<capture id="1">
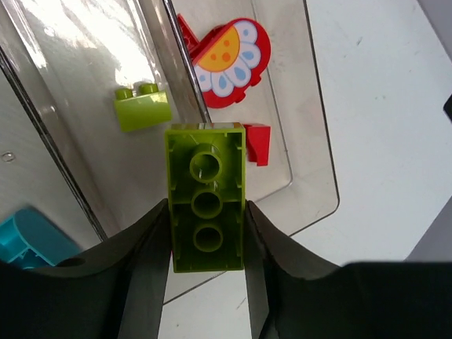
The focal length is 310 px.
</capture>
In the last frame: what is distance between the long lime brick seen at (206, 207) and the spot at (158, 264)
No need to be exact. 4 cm
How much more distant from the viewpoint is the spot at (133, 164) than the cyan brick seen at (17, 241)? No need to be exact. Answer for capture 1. 5 cm
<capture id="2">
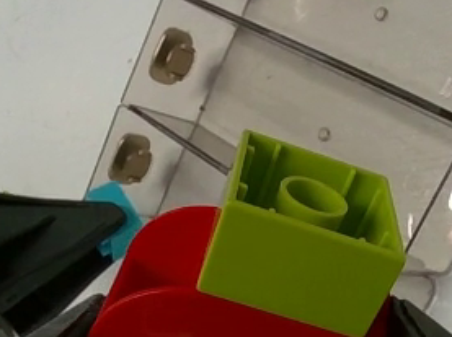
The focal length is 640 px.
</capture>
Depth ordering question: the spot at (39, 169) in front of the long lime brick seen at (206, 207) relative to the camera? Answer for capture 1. Nope
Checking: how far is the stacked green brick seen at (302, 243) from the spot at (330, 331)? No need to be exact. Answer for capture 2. 2 cm
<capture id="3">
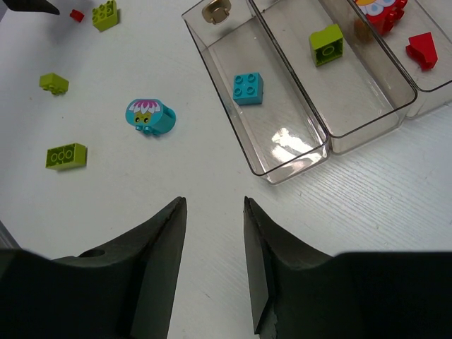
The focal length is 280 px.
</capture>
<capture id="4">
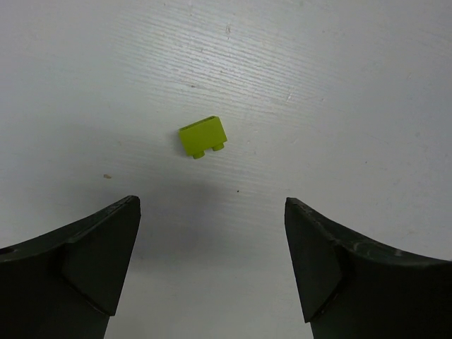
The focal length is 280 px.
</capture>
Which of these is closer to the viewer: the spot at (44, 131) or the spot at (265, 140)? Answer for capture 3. The spot at (265, 140)
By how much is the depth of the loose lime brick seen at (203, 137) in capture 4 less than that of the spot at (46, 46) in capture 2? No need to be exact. 44 cm
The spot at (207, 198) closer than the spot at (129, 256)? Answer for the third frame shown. Nope
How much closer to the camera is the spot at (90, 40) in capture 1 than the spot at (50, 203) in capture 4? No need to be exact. 4 cm
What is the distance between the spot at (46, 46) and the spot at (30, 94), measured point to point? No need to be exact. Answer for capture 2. 5 cm
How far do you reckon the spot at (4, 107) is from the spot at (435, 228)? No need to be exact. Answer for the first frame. 52 cm
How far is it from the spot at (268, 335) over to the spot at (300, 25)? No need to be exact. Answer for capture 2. 34 cm
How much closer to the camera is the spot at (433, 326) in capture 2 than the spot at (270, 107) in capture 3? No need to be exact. 22 cm
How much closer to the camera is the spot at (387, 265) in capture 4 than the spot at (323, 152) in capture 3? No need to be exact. 22 cm
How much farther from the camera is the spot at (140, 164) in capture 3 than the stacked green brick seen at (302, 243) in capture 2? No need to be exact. 29 cm
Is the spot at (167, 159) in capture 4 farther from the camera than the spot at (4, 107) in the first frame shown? Yep
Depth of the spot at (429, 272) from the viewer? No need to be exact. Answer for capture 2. 34 cm
